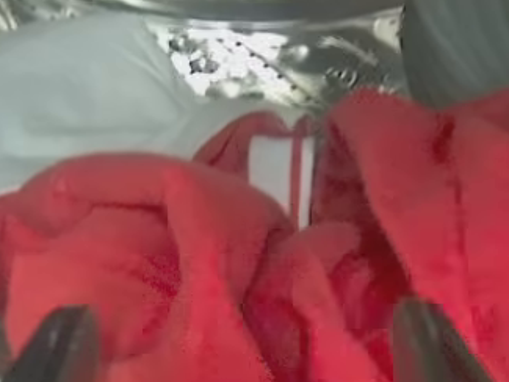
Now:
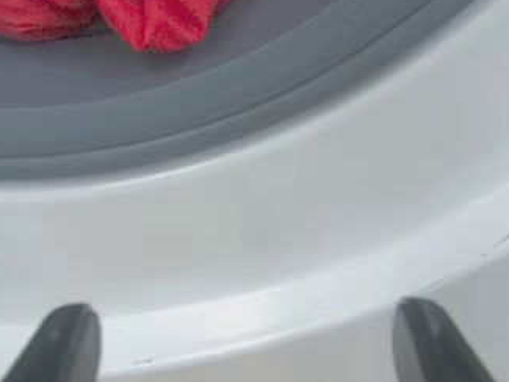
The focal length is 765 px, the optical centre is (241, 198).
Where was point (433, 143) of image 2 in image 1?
out of view
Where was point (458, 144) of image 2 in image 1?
out of view
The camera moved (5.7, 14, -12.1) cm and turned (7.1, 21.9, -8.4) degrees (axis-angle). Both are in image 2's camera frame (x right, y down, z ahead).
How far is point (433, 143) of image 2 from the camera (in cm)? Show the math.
Match in image 1: out of view, so can't triangulate
Depth by eye ≈ 22.9 cm
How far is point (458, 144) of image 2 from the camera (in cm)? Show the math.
Match in image 1: out of view, so can't triangulate
Depth by eye ≈ 22.9 cm
